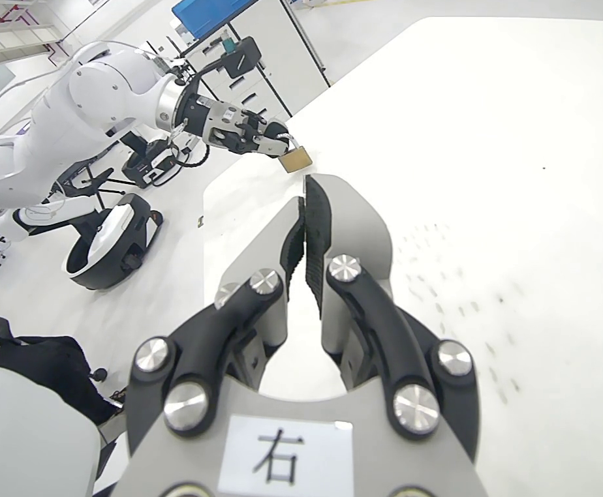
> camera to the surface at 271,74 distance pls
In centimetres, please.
193 cm.
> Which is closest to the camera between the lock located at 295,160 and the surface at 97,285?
The lock located at 295,160.
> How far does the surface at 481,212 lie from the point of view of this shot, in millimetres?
267 mm.
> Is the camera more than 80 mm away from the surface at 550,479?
Yep.
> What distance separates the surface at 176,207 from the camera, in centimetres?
275 cm.
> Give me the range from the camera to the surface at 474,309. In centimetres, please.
23 cm.
